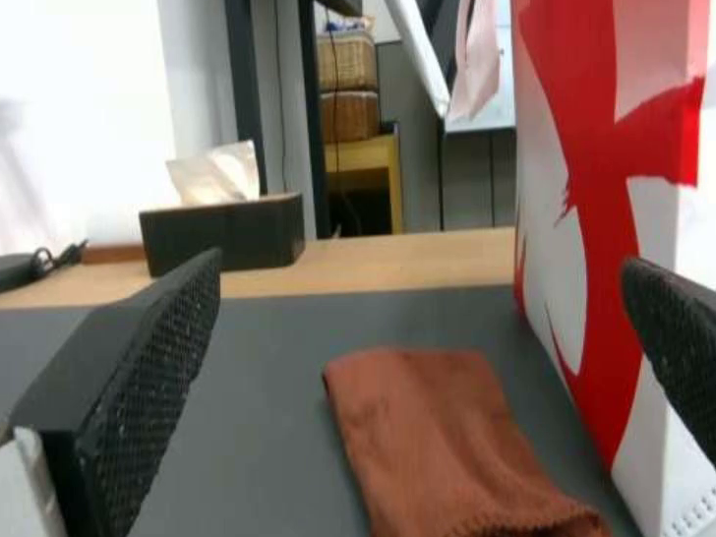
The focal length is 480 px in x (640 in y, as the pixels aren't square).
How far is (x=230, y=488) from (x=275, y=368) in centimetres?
14.1

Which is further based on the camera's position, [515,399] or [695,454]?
[515,399]

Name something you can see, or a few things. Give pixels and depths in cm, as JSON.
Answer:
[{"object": "dark rust-red towel", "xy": [447, 441], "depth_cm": 24.7}]

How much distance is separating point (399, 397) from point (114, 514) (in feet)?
0.726

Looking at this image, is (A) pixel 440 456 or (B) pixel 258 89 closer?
(A) pixel 440 456

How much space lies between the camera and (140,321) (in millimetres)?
89

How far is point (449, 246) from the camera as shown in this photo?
73.7 centimetres

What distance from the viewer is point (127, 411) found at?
80 millimetres

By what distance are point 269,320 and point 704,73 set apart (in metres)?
0.451

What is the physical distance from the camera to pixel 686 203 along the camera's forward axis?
17.3cm

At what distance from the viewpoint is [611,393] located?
239 mm

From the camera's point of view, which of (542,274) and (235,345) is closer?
(542,274)

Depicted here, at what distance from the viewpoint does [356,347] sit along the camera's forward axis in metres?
0.453

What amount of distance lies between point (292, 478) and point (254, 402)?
100 mm

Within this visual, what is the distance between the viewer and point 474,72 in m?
0.275

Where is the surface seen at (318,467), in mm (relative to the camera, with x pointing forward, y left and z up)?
(305, 24, -93)

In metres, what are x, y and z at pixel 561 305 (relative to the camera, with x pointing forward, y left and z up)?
(0.295, -0.127, -0.017)

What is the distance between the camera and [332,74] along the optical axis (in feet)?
6.564
